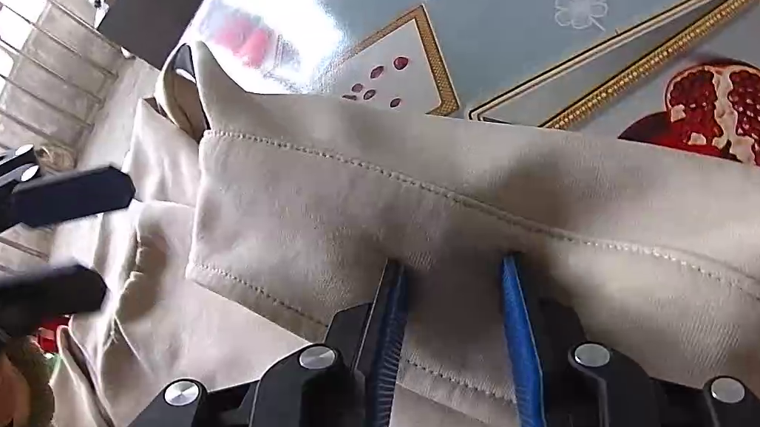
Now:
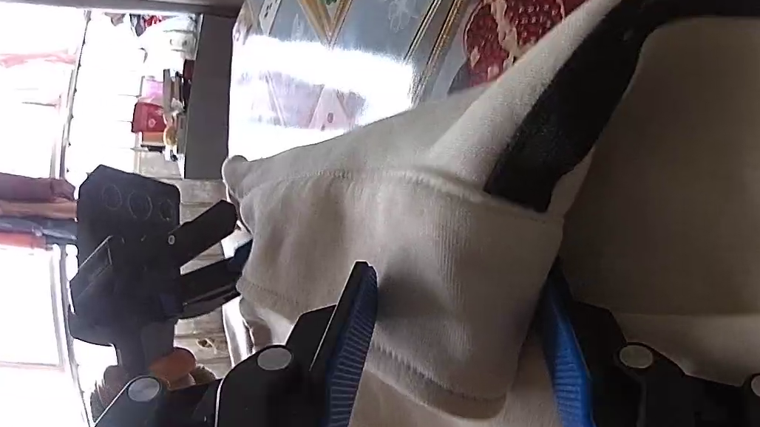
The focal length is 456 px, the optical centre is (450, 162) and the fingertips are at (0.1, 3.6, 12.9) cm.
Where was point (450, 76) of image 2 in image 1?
[635, 115]
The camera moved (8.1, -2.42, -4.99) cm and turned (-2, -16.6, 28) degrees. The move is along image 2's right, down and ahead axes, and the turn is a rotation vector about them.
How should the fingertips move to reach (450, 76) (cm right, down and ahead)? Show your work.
In image 1: (635, 115)
Lens distortion: small
With the camera's turn undone = (635, 115) rotated by (2, 16.6, -28) degrees = (751, -42)
Disparity in x = 751 − 450 = 301 px
Pixels from centre = 751 − 450 = 301 px
Depth = (focal length × move right − pixels from centre × move ahead) / disparity = (456 × 8.1 − 301 × (-4.99)) / 301 = (3693.6 − (-1501.99)) / 301 = 5195.59 / 301 = 17.3 cm
Right of the camera = (x − centre x) × depth / focal length = (450 − 450) × 17.3 / 456 = 0.0 cm
Down from the camera = (y − centre y) × depth / focal length = (76 − 162) × 17.3 / 456 = -3.3 cm
From the fingertips = (right, down, depth) − fingertips = (0.0, -3.3, 17.3) − (0.1, 3.6, 12.9) = (-0.1, -6.9, 4.4) cm
Between the fingers? no
